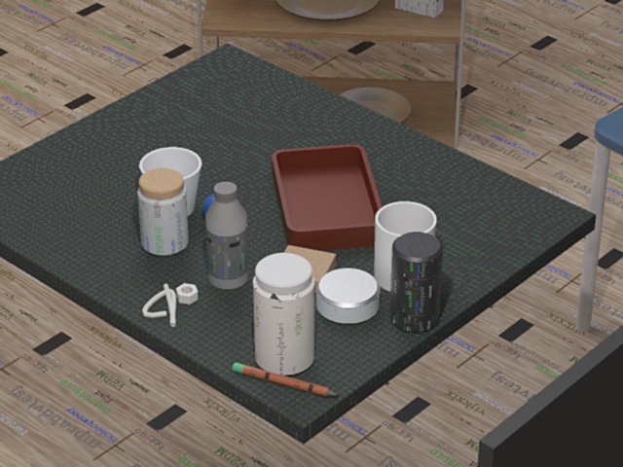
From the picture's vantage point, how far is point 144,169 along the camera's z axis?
2.564 metres

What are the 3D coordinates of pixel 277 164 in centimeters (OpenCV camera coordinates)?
(-4.9, -10.0, 262.4)

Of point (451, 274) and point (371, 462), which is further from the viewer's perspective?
point (371, 462)

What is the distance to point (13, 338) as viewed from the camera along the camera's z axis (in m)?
3.458

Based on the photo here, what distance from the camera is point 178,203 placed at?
2.455m

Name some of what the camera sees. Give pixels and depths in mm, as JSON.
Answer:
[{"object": "nut", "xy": [187, 294], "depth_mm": 2407}]

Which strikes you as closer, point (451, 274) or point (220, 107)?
point (451, 274)

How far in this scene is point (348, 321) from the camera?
7.769 feet

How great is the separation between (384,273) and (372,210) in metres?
0.183

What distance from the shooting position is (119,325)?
240.4 cm

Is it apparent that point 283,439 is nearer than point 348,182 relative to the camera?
No

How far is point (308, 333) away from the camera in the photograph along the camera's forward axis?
226.1 centimetres

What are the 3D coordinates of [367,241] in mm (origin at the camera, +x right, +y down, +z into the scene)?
(78, 12, 2513)

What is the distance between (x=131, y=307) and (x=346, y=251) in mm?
317

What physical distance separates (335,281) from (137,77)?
6.460 ft

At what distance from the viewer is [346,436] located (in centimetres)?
322.7

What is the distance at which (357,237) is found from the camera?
2.507m

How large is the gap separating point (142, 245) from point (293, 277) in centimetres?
36.3
